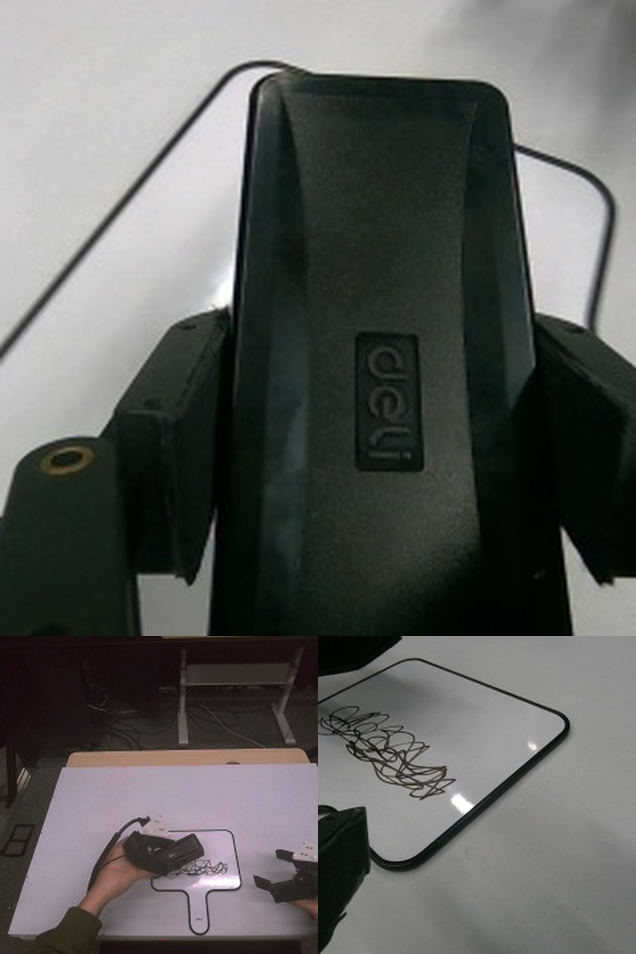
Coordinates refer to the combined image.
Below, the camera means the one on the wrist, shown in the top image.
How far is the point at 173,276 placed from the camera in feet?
0.615

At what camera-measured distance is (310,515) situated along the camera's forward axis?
0.236 ft

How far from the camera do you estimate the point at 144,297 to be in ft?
0.602

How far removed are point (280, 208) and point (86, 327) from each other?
0.368ft

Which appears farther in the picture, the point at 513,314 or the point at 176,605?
the point at 176,605

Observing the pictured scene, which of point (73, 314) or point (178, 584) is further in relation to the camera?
point (73, 314)

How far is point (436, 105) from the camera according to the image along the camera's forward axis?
9.6 centimetres

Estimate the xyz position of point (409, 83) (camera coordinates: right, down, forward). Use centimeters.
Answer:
(1.5, -4.0, 9.7)

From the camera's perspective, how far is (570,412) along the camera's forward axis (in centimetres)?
7.5

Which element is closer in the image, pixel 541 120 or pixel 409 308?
pixel 409 308

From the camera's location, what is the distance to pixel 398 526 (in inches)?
2.85

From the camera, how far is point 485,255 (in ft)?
0.287

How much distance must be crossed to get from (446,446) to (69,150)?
19.7cm

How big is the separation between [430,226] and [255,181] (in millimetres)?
28

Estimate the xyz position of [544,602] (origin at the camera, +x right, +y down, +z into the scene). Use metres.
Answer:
(0.029, 0.036, 0.072)

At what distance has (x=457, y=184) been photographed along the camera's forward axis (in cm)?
9.1

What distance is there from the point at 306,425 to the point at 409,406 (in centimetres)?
1.4
